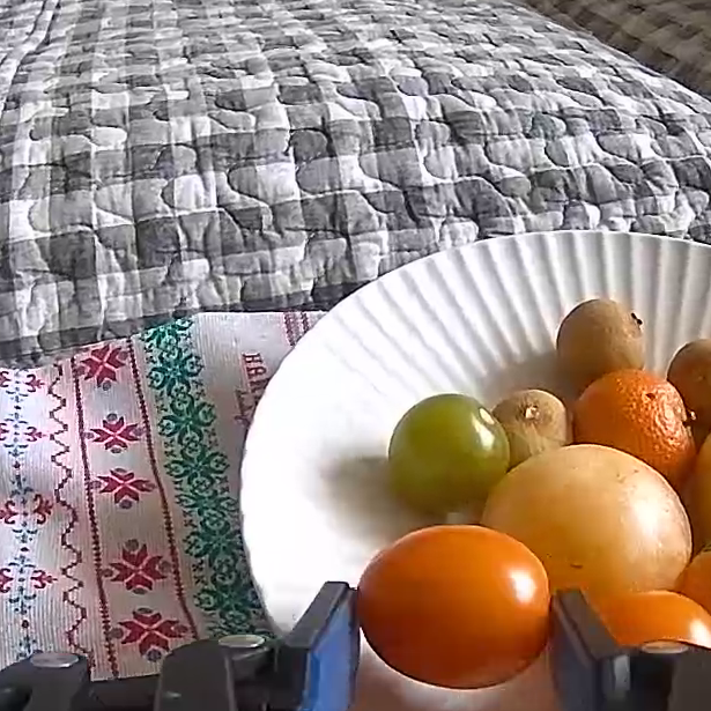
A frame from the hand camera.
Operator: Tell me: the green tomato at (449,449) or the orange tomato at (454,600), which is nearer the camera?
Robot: the orange tomato
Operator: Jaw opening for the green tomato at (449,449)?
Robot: 2.7 cm
